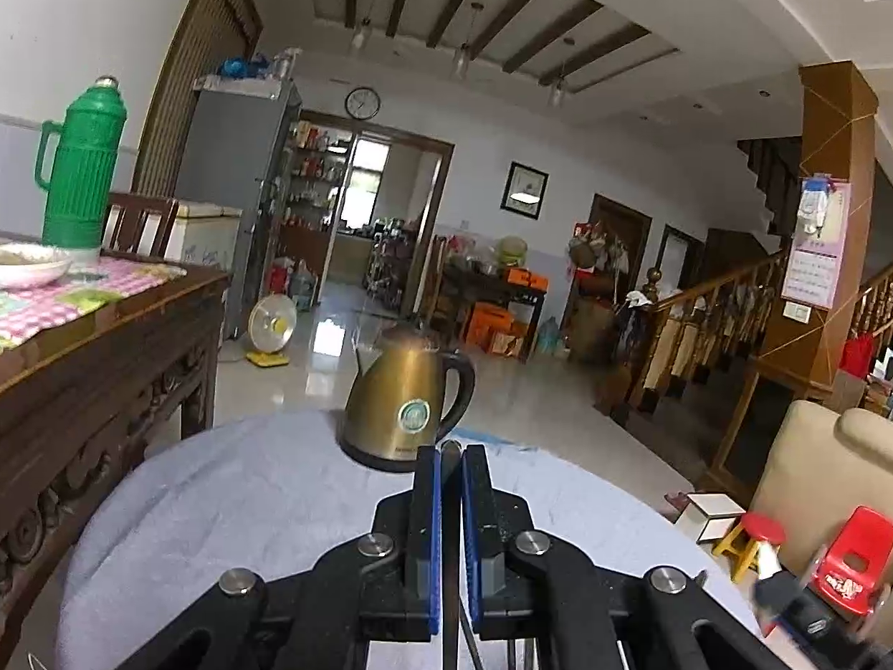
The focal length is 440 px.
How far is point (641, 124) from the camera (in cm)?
413.7
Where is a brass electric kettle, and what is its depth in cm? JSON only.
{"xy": [393, 410], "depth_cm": 63.5}
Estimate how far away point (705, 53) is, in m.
2.017
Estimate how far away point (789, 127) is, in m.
2.609
